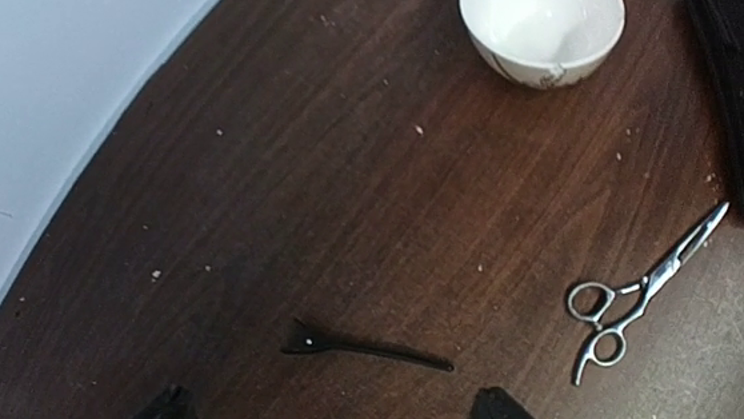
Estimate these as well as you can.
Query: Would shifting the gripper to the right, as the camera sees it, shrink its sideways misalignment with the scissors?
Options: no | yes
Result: yes
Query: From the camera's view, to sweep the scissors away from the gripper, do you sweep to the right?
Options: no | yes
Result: yes
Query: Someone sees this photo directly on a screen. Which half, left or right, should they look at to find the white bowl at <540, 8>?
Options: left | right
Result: right
